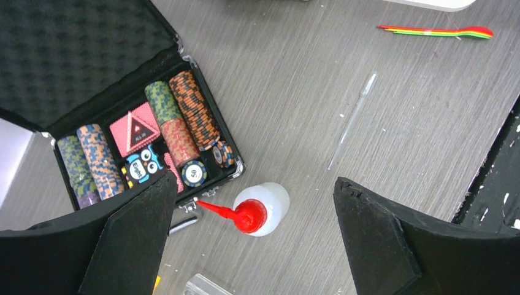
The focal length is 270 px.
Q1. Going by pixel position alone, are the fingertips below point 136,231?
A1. no

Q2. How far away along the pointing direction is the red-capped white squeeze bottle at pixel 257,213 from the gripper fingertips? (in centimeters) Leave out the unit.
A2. 4.1

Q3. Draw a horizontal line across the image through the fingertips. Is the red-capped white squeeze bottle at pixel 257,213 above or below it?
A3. below

